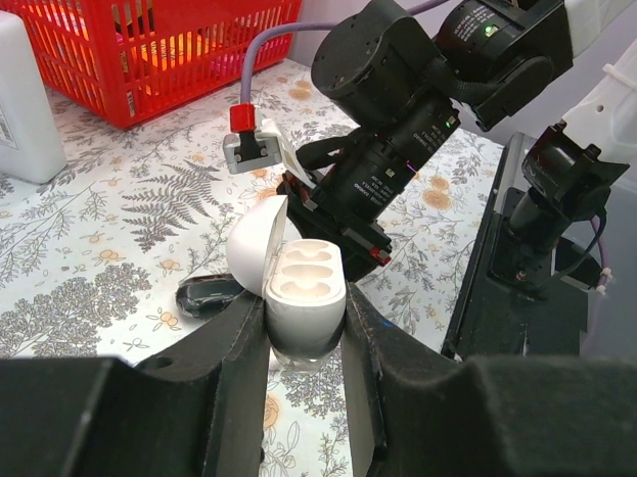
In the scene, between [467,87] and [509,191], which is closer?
[467,87]

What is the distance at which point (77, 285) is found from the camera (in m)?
0.35

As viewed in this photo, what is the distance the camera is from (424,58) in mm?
256

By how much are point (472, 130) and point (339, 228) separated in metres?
0.54

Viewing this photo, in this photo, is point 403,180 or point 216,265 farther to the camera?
point 216,265

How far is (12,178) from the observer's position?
0.43 metres

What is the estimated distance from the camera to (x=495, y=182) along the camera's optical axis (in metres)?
0.61

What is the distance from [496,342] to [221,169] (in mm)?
372

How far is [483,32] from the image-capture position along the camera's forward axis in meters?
0.27

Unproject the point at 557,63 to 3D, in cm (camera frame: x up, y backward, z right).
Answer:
(11.9, -27.4, 16.3)

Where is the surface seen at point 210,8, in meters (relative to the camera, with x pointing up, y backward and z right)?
(0.302, -0.521, -0.142)

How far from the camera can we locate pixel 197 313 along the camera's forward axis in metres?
0.34

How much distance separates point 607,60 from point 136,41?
67.3 cm

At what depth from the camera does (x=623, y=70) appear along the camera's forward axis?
1.200ft

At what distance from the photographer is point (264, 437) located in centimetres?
29.8

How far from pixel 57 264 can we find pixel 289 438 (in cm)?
26.4

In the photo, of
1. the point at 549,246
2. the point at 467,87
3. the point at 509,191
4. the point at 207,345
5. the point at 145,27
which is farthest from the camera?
the point at 509,191

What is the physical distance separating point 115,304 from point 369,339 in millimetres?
324

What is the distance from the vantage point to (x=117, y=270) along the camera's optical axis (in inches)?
14.72

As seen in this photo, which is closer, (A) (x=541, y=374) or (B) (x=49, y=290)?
(A) (x=541, y=374)

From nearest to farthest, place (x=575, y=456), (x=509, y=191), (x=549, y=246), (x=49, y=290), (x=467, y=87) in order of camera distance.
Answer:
(x=575, y=456)
(x=467, y=87)
(x=49, y=290)
(x=549, y=246)
(x=509, y=191)

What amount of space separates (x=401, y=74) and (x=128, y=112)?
1.279 ft

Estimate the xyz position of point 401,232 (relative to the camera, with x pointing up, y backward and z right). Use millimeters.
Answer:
(7, -488, 100)
